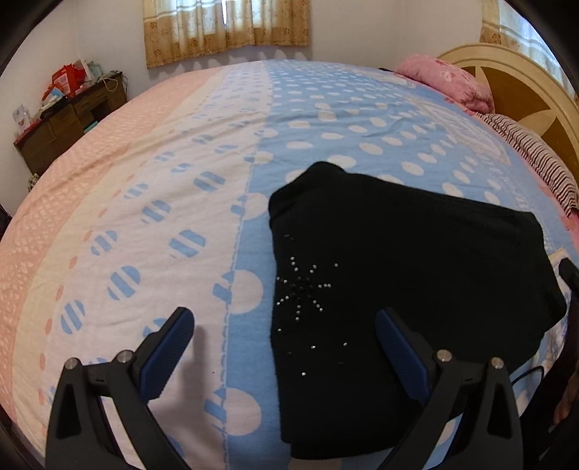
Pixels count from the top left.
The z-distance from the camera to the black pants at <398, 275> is 0.12 metres.
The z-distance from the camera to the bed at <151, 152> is 0.25 metres.
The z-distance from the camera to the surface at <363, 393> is 0.09 metres.
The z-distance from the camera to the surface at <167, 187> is 0.20 metres.
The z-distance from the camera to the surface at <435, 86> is 0.69 metres.
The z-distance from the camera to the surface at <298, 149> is 0.24 metres.
